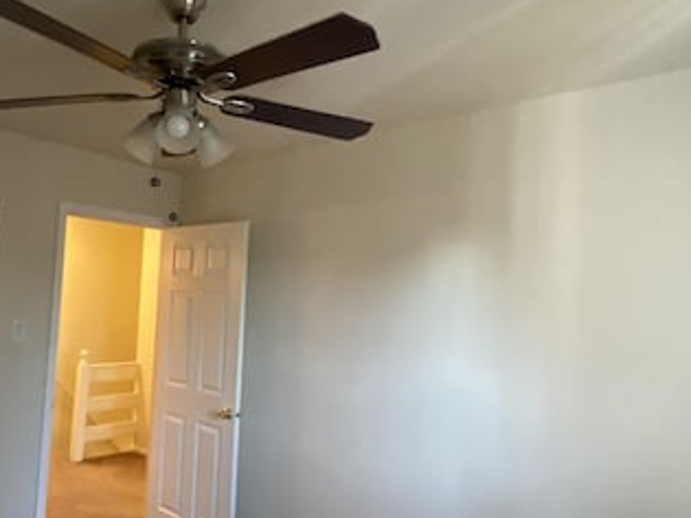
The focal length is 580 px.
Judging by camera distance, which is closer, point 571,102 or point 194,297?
point 571,102

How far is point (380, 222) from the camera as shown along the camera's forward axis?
294cm

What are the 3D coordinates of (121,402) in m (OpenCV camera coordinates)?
(-2.26, 1.44, 5.49)

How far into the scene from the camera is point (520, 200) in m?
2.61

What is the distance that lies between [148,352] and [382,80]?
4361 mm

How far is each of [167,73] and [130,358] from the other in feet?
16.3

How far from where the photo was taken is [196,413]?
11.1ft

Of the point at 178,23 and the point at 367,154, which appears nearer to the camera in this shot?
the point at 178,23

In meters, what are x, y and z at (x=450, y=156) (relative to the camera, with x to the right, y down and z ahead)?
(0.43, -0.45, 2.79)

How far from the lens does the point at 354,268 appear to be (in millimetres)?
3008

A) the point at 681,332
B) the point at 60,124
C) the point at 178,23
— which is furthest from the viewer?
the point at 60,124

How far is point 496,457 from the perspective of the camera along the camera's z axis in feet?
8.43

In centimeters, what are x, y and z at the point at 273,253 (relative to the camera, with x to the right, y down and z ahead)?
(-44, -3, 331)

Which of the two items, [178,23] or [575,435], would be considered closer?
[178,23]

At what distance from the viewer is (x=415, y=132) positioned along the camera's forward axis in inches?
114

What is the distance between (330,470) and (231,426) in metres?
0.61

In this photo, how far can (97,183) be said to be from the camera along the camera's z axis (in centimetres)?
329

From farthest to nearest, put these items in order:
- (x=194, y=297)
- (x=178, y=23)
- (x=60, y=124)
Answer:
(x=194, y=297) > (x=60, y=124) > (x=178, y=23)

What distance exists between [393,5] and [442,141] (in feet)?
3.51

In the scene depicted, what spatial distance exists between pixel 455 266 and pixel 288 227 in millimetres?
976

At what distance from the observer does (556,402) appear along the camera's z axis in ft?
8.11

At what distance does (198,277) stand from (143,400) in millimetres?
2851

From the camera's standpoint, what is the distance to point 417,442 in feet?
9.04
